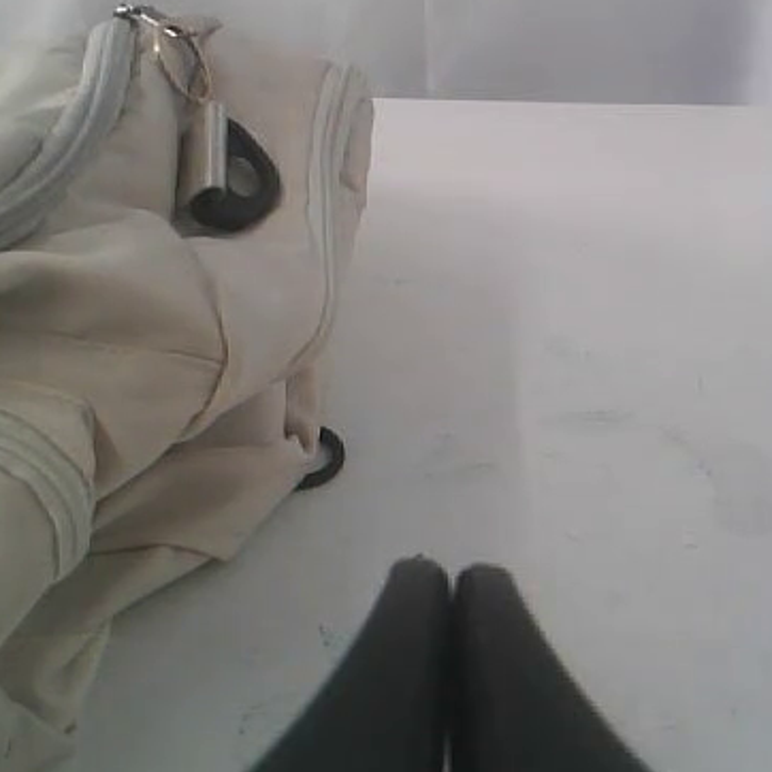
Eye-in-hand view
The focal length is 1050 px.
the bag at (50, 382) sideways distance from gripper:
Left: 89 mm
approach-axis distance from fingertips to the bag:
122 mm
